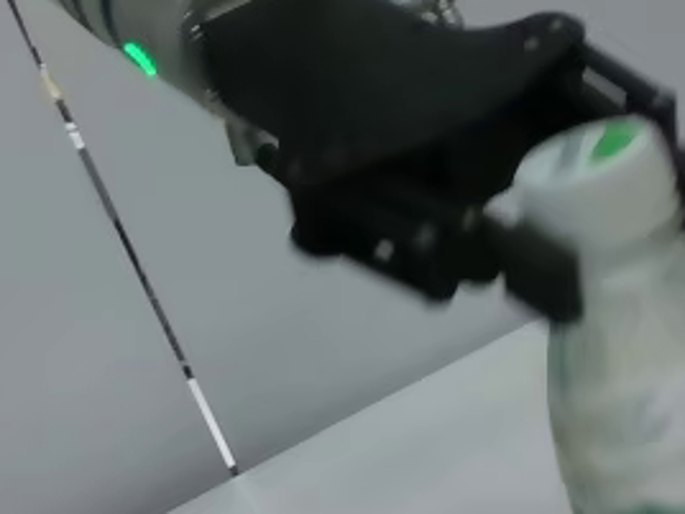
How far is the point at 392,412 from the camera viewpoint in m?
0.913

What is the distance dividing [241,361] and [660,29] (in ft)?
1.077

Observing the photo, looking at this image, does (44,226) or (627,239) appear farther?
(44,226)

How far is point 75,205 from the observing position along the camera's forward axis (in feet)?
2.898

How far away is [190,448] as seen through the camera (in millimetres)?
927

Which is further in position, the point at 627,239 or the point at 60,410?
the point at 60,410

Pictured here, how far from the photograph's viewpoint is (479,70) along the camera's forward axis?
403 mm

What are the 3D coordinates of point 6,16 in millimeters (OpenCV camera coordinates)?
(-186, -133, 852)

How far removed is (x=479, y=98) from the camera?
397 mm

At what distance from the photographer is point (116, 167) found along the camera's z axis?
0.885 m

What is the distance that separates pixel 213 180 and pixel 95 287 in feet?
0.301

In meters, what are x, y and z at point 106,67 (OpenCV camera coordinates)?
(-0.134, -0.107, 0.872)

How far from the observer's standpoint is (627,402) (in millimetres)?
404

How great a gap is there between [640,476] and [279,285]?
1.733 feet

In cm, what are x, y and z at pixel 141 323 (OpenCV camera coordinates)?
(-11.7, 3.9, 90.6)

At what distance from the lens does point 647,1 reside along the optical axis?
3.103 feet

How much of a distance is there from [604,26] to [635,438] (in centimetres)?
57.4

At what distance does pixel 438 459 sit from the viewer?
2.694 ft

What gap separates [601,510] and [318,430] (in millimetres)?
532

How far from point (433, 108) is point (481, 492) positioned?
0.396 meters
